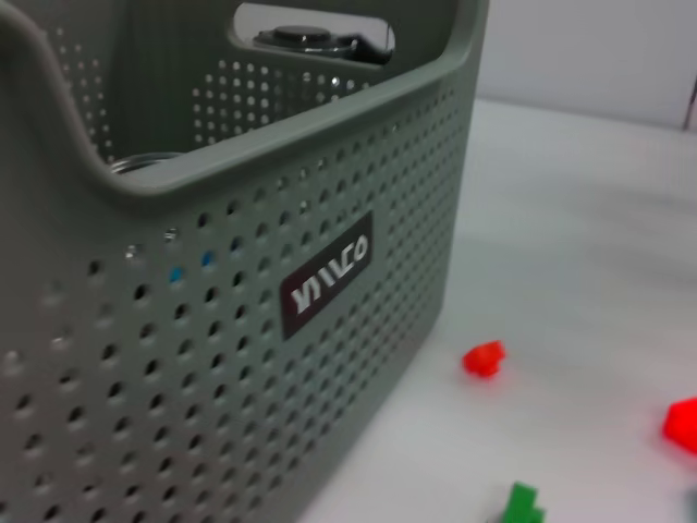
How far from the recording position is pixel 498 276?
440 millimetres

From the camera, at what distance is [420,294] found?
0.31 metres

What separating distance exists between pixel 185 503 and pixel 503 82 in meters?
0.78

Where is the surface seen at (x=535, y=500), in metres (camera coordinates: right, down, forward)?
(0.074, 0.090, 0.257)

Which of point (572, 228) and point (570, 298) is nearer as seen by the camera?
point (570, 298)

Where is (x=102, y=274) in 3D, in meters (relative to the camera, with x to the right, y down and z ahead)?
(-0.048, 0.002, 0.135)

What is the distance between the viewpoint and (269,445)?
0.21 meters

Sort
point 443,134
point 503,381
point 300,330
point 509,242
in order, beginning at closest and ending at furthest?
point 300,330, point 443,134, point 503,381, point 509,242

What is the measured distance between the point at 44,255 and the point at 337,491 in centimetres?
18.3

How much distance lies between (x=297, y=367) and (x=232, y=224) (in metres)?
0.07

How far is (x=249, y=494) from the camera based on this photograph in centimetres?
20.9

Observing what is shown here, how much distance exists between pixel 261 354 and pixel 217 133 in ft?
0.93

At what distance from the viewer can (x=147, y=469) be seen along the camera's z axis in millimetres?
165

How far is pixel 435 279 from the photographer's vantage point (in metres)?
0.34

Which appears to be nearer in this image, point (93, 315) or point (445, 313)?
point (93, 315)

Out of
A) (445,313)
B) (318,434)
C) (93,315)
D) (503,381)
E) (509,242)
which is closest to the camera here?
(93,315)

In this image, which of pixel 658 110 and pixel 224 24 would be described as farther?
pixel 658 110

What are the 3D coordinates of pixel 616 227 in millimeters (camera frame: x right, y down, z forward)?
(213, -30, 518)

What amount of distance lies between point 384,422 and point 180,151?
9.83 inches

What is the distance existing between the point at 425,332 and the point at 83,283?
0.781ft

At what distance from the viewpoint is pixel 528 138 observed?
721 mm

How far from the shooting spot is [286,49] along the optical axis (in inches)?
20.23

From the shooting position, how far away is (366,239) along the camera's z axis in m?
0.23
